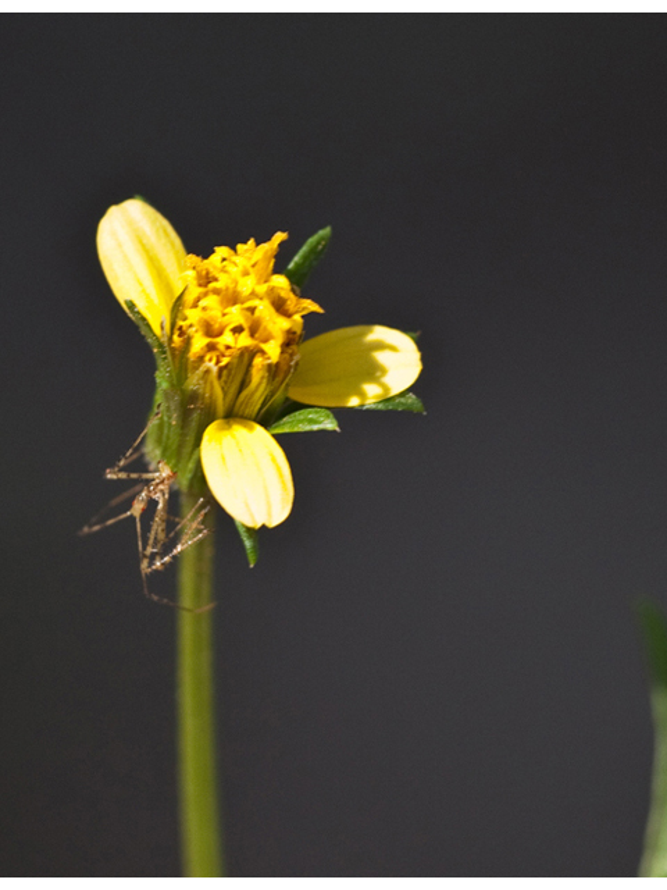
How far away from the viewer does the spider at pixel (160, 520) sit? 5.4 cm
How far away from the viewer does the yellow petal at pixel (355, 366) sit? 5.3 cm
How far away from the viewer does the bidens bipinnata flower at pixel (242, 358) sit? 5.2 cm
